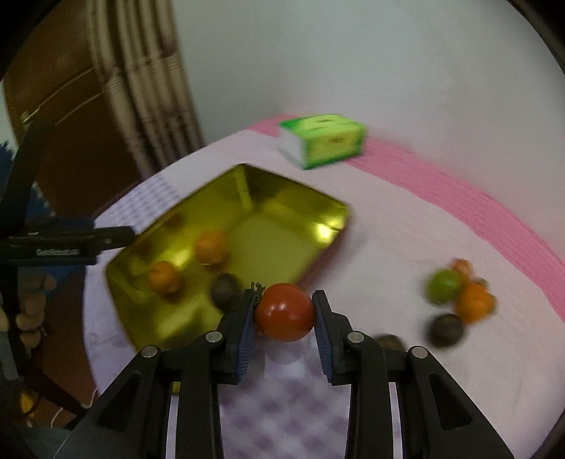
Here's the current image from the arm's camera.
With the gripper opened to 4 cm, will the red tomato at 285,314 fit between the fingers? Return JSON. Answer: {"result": true}
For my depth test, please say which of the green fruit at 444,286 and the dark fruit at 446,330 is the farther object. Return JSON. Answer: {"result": "green fruit"}
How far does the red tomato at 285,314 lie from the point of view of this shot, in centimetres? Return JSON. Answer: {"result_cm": 9.7}
